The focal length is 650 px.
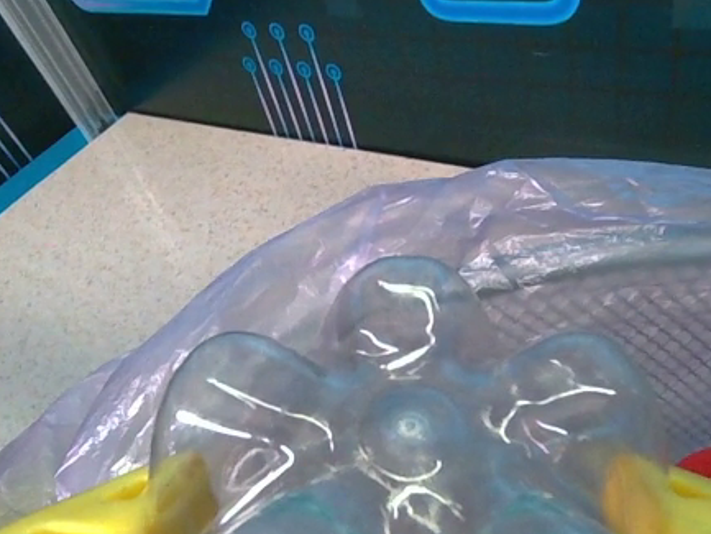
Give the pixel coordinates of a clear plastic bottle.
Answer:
[409,469]

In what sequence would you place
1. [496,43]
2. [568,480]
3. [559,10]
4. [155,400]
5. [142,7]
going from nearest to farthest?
[568,480] → [155,400] → [559,10] → [496,43] → [142,7]

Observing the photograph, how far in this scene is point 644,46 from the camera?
43.1cm

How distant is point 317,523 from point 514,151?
0.523 metres

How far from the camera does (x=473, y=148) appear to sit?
58.5 cm

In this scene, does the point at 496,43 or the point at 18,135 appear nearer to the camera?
the point at 496,43

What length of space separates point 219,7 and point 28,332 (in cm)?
35.7

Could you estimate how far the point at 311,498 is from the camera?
78 millimetres

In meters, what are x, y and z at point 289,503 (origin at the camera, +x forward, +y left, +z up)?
(0.077, 0.008, -0.028)

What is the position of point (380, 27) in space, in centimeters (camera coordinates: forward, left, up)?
(54.7, -2.1, 20.5)

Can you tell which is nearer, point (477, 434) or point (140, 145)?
point (477, 434)

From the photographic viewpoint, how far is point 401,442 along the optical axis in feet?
0.267

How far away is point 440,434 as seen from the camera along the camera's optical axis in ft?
0.267

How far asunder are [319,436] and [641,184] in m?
0.076

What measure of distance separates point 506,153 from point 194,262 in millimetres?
302

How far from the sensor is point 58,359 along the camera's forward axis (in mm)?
565

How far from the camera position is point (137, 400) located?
0.107m

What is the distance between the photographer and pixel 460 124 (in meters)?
0.572
